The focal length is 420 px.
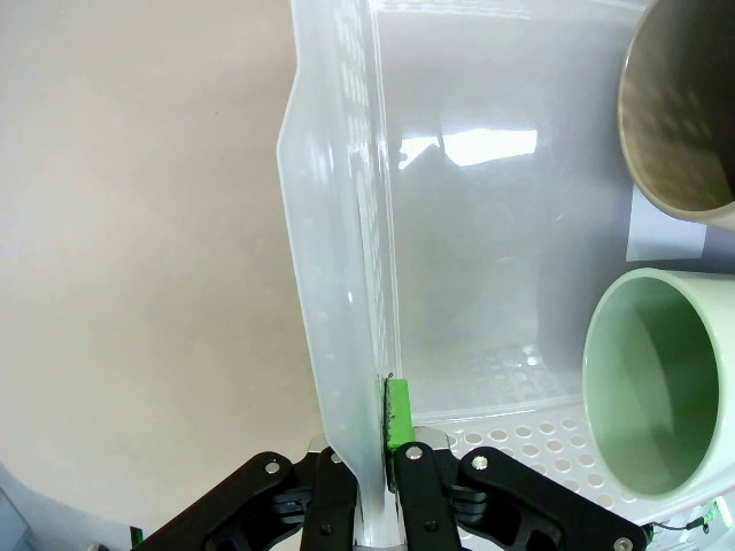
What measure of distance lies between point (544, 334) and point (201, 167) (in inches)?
6.91

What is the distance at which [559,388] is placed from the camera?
198mm

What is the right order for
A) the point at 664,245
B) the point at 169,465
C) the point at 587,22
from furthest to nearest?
the point at 169,465 > the point at 664,245 > the point at 587,22

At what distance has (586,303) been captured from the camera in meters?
0.18

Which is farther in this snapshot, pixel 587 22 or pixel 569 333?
pixel 569 333

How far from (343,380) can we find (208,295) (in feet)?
0.42

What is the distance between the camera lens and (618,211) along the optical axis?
16.3 centimetres

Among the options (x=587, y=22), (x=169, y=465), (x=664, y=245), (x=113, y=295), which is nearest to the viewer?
(x=587, y=22)

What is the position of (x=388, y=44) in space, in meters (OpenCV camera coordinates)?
(0.008, -0.091, 0.142)

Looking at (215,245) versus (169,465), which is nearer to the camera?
(215,245)

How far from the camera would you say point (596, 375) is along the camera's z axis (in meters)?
0.17

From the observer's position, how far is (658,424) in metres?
0.15

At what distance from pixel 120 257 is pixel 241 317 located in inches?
2.88

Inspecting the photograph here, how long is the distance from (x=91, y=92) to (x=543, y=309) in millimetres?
241

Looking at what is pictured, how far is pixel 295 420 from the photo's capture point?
0.717 ft

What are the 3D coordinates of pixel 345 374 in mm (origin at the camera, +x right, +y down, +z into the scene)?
(-5, 20, 86)

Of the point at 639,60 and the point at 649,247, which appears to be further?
the point at 649,247

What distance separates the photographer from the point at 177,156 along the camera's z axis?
6.53 inches

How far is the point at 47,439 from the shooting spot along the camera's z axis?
264 mm

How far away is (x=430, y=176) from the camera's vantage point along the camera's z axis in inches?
6.33

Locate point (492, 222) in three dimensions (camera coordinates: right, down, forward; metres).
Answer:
(0.052, -0.025, 0.168)

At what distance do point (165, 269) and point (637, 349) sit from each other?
228 millimetres

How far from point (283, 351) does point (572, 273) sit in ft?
0.47
